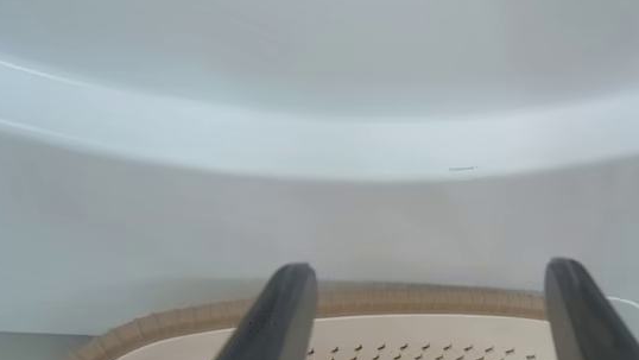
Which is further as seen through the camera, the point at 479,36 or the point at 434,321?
the point at 434,321

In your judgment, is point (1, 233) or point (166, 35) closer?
point (166, 35)

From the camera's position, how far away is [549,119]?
19.2cm

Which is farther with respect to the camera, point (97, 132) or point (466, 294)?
point (466, 294)

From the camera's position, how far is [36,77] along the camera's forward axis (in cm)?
19.6

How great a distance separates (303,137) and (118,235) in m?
0.093

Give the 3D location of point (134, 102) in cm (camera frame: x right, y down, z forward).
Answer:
(-5.8, -2.4, 20.3)

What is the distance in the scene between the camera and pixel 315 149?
20.9cm

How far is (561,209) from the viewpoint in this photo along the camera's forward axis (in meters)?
0.228

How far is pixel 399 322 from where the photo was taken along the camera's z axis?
0.294 m

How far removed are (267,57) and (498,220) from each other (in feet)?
0.381

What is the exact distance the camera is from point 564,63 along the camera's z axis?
180 millimetres

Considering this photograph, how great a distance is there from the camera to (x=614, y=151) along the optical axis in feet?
0.633

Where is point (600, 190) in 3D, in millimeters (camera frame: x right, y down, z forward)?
(112, 4, 215)

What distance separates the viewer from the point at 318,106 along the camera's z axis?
204mm

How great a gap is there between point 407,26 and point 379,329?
0.575 ft

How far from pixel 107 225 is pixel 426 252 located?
0.133m

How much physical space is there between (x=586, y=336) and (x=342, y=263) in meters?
0.199

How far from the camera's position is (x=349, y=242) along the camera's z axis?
0.833 ft

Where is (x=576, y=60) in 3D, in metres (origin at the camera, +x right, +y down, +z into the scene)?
(0.083, -0.039, 0.179)

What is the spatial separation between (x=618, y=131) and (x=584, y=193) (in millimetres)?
39
